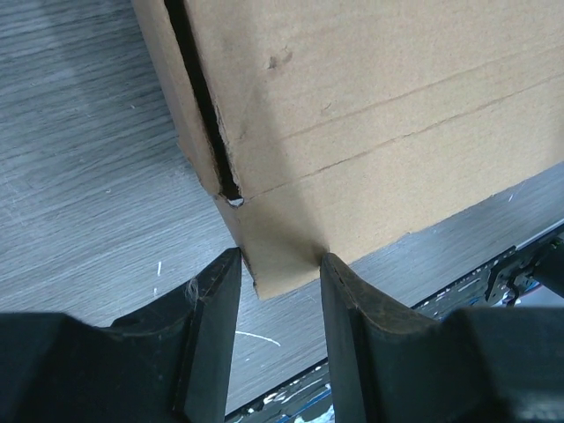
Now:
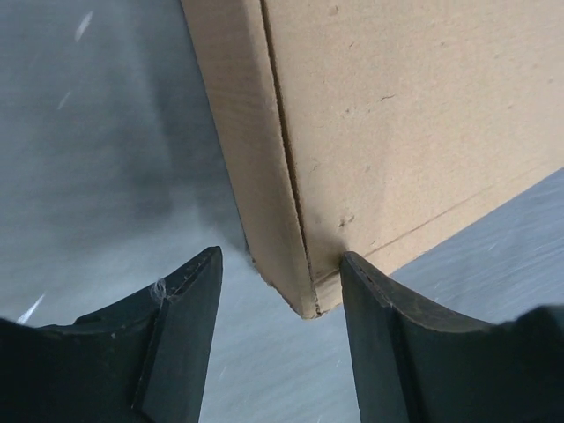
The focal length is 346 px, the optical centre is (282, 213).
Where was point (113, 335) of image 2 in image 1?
on the gripper
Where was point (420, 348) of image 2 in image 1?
on the gripper
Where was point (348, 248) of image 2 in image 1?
moved
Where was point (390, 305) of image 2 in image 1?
on the gripper
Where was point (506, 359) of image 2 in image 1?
on the gripper
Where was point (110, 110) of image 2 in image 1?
out of view
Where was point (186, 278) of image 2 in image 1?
on the gripper
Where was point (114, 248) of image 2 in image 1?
out of view
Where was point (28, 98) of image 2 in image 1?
out of view
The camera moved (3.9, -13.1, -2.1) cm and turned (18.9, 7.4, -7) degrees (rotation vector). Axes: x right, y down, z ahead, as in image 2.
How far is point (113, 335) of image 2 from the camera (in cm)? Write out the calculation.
Same point in image 1: it moves with the camera, so can't triangulate
Estimated depth ≈ 5.7 cm
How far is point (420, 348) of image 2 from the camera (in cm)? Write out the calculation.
Same point in image 1: it moves with the camera, so can't triangulate
Estimated depth ≈ 6.2 cm
